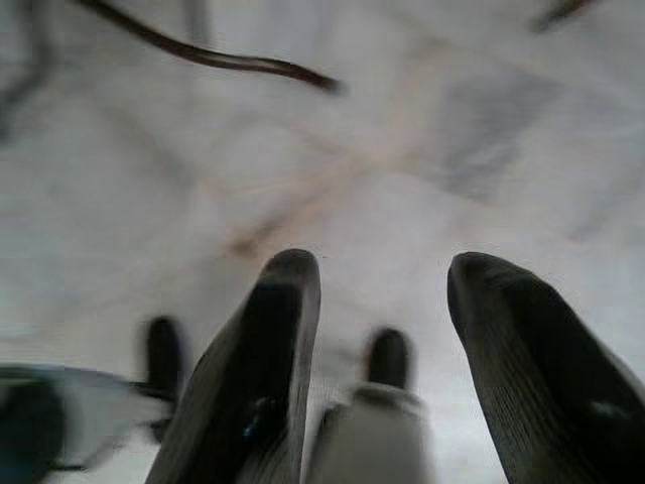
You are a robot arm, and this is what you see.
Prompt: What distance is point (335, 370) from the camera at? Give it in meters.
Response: 0.656 meters

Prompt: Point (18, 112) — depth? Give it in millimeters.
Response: 819 millimeters

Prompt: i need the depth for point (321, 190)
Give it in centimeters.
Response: 71.3 centimeters

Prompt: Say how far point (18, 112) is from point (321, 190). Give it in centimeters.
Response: 64.9 centimeters

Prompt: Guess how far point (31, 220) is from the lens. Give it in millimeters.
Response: 793 millimeters

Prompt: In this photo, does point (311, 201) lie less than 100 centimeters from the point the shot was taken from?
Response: yep

